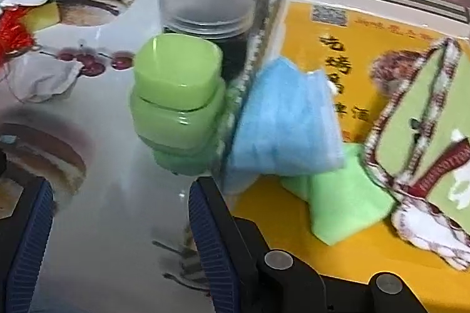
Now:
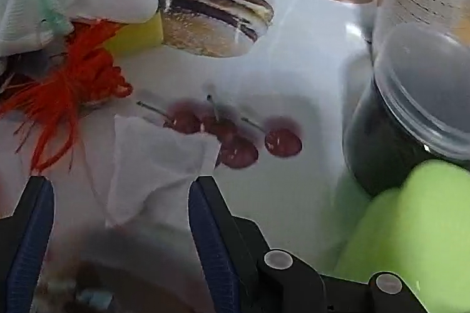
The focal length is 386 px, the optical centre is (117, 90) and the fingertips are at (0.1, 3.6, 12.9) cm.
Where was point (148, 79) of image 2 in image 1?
[48, 41]
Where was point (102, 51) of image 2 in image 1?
[19, 23]
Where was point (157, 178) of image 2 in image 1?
[38, 76]
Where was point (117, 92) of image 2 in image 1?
[27, 46]
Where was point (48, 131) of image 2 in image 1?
out of view
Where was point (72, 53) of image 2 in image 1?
[1, 25]
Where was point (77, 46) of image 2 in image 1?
[3, 21]
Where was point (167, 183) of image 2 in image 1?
[43, 77]
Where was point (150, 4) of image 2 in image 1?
out of view
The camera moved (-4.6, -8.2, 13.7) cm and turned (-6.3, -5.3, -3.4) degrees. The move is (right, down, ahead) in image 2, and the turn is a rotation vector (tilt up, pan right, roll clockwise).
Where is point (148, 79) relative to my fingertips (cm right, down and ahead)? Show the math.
Match in image 1: (48, 41)
Lens distortion: small
Corrected for the turn = (48, 41) rotated by (6.3, 5.3, 3.4) degrees = (88, -5)
Disparity in y = -5 - 79 = -84 px
Pixels from centre = -5 - 90 = -95 px
Depth = (focal length · move down - pixels from centre · move ahead) / disparity = (386 · (-8.2) - (-95) · 13.7) / (-84) = (-3165.2 - (-1301.5)) / (-84) = -1863.7 / (-84) = 22.2 cm
Right of the camera = (x - centre x) · depth / focal length = (148 - 117) · 22.2 / 386 = 1.8 cm
Down from the camera = (y - centre y) · depth / focal length = (79 - 90) · 22.2 / 386 = -0.6 cm
Offset = (right, down, depth) - fingertips = (1.8, -0.6, 22.2) - (0.1, 3.6, 12.9) = (1.7, -4.2, 9.3) cm
Between the fingers? no
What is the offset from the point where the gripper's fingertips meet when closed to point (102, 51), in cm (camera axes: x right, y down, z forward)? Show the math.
Match in image 1: (19, 23)
Lens distortion: small
Corrected for the turn = (19, 23) rotated by (6.3, 5.3, 3.4) degrees = (60, -25)
Disparity in y = -25 - 51 = -76 px
Pixels from centre = -25 - 90 = -115 px
Depth = (focal length · move down - pixels from centre · move ahead) / disparity = (386 · (-8.2) - (-115) · 13.7) / (-76) = (-3165.2 - (-1575.5)) / (-76) = -1589.7 / (-76) = 20.9 cm
Right of the camera = (x - centre x) · depth / focal length = (102 - 117) · 20.9 / 386 = -0.8 cm
Down from the camera = (y - centre y) · depth / focal length = (51 - 90) · 20.9 / 386 = -2.1 cm
Offset = (right, down, depth) - fingertips = (-0.8, -2.1, 20.9) - (0.1, 3.6, 12.9) = (-0.9, -5.7, 8.0) cm
Between the fingers? no
